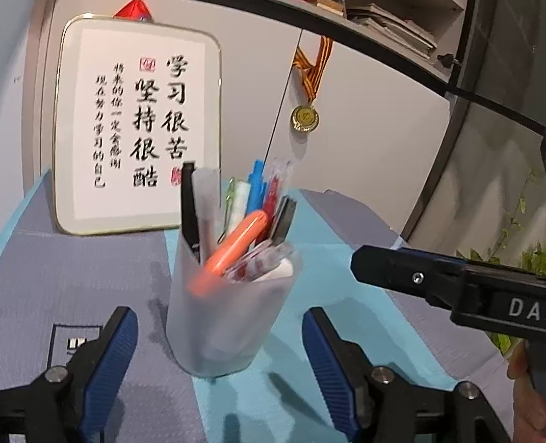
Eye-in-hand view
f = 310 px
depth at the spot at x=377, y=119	30 inches
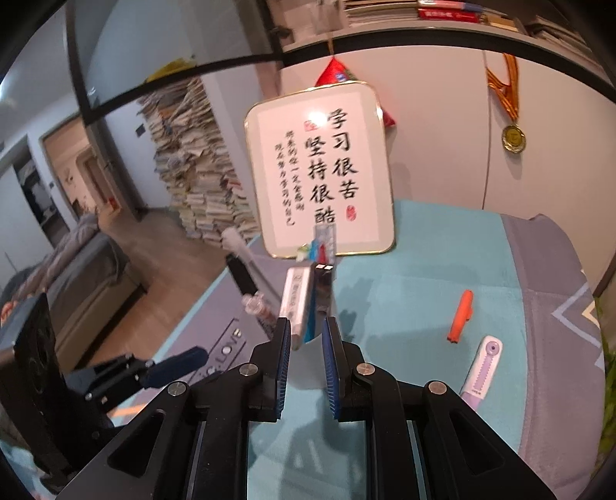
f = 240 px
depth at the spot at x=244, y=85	20 inches
